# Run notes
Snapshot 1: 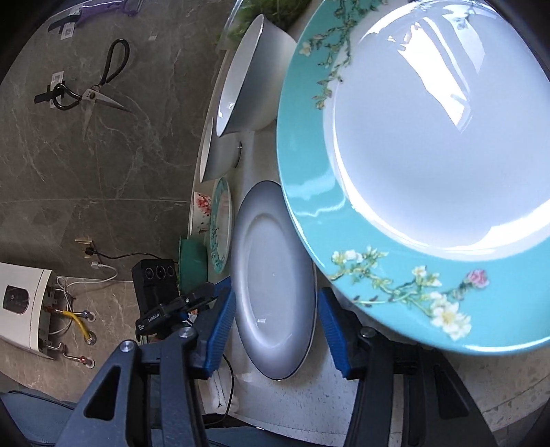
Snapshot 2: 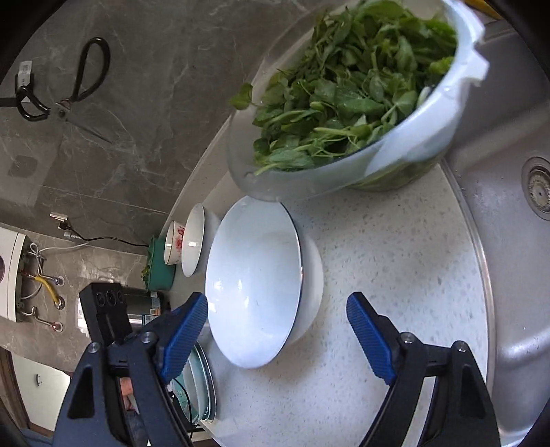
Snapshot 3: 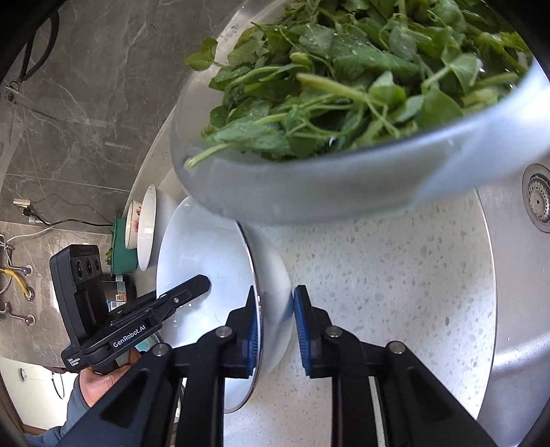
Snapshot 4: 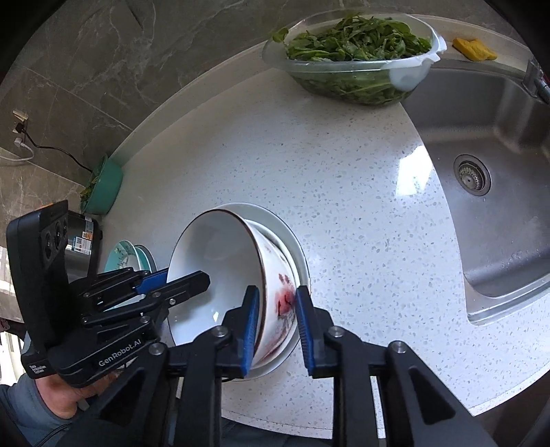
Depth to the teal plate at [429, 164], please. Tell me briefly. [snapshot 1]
Seen from the camera, the teal plate at [429, 164] lies at a depth of 6.7 centimeters.
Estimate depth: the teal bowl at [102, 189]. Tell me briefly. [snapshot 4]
The teal bowl at [102, 189] appears at a camera distance of 43.2 centimeters.
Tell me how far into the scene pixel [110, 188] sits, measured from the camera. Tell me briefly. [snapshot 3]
The estimated depth of pixel [110, 188] from the camera is 40.1 centimeters.
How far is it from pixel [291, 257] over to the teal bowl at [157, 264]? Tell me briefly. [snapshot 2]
Going straight from pixel [291, 257] to the teal bowl at [157, 264] covers 51.2 centimeters.
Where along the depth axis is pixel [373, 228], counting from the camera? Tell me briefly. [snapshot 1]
The depth of pixel [373, 228] is 9.0 centimeters.
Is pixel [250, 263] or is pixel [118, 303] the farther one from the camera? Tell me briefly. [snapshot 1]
Of pixel [250, 263] and pixel [118, 303], the more remote from the camera is pixel [118, 303].
